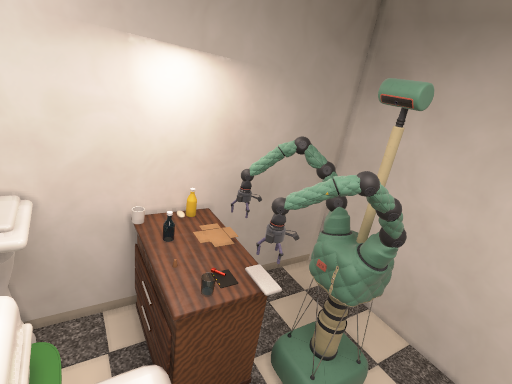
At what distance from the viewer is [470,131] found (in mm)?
1852

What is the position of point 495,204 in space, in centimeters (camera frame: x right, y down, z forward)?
(142.2, 7.4, 176.9)

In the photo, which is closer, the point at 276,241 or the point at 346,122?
the point at 276,241

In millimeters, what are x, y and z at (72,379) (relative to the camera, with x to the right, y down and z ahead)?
(-1026, 1049, 1666)

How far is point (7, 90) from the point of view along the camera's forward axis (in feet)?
4.567

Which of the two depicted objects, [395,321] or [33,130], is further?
[395,321]

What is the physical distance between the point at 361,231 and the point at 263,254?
1.333 m

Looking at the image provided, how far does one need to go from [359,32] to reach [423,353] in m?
2.474

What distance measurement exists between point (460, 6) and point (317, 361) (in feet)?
7.713

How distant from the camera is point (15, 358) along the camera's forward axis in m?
0.811

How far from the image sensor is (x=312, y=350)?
1.835m

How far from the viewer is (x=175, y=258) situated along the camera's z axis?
1.604 m

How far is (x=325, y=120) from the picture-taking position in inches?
97.99

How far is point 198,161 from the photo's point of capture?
6.692ft

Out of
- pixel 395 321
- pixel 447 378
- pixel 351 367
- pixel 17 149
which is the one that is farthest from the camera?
pixel 395 321

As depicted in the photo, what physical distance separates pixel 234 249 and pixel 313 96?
1350 millimetres

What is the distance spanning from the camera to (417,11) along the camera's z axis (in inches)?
81.58

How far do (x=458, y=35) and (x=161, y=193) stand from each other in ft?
7.058

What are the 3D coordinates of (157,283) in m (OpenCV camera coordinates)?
(-0.521, 0.484, 1.577)

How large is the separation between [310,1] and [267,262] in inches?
83.90

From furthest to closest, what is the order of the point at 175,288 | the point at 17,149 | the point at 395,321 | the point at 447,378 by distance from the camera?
the point at 395,321
the point at 447,378
the point at 17,149
the point at 175,288

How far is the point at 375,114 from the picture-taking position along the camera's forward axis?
2.408 metres

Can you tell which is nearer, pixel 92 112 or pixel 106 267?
pixel 92 112
